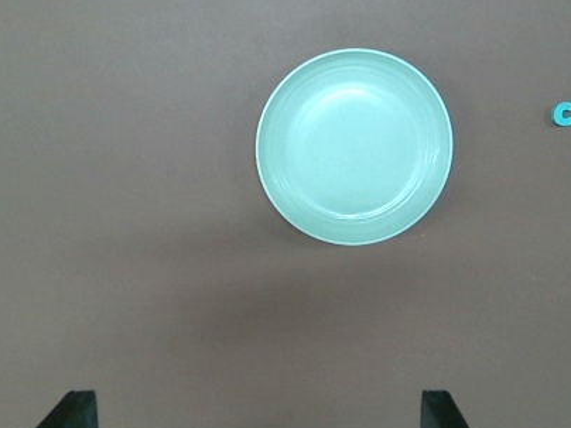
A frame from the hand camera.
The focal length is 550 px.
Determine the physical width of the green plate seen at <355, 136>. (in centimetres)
19.6 centimeters
